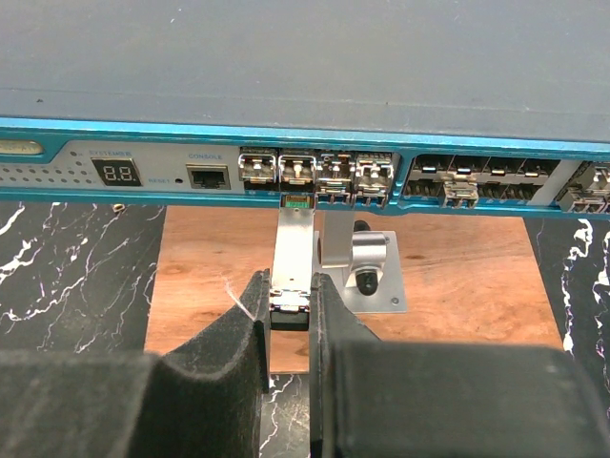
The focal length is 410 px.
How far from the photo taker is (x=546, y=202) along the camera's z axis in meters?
0.177

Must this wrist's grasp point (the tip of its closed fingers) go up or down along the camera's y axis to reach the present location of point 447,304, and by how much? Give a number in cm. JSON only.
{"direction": "down", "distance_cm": 6.5}

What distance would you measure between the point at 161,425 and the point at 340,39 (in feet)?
0.578

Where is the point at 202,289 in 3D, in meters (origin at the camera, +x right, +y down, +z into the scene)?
(-0.109, 0.065, 0.442)

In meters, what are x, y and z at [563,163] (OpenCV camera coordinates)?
(0.102, -0.026, 0.159)

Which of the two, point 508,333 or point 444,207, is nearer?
point 444,207

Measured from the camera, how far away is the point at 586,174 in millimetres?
158

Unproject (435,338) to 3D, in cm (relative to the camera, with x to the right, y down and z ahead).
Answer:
(13.7, 11.5, 43.1)

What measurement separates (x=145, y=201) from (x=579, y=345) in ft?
1.585

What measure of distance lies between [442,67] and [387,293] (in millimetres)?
312

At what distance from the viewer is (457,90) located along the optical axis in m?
0.164

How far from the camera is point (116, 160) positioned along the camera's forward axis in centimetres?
15.8

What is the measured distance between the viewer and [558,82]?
171mm

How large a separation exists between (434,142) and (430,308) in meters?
0.337

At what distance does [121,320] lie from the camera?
0.433 m

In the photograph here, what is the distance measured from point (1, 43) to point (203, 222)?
0.319 m

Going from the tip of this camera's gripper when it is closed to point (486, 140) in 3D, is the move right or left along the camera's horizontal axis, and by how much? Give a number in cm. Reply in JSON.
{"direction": "right", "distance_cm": 7.0}

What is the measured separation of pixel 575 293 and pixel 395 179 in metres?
0.438

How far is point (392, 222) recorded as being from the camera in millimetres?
498

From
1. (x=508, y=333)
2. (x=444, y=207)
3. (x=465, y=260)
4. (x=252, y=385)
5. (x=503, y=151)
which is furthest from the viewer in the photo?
(x=465, y=260)

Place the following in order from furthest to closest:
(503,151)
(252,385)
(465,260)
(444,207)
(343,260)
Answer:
(465,260)
(343,260)
(444,207)
(503,151)
(252,385)

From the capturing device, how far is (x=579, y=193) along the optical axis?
165 mm

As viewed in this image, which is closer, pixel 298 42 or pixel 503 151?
pixel 503 151

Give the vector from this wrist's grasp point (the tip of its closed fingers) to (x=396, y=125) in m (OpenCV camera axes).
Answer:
(0.037, -0.057, 0.001)

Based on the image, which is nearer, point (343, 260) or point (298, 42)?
point (298, 42)

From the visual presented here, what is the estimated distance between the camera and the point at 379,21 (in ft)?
0.634

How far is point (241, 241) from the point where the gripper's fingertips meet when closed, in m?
0.330
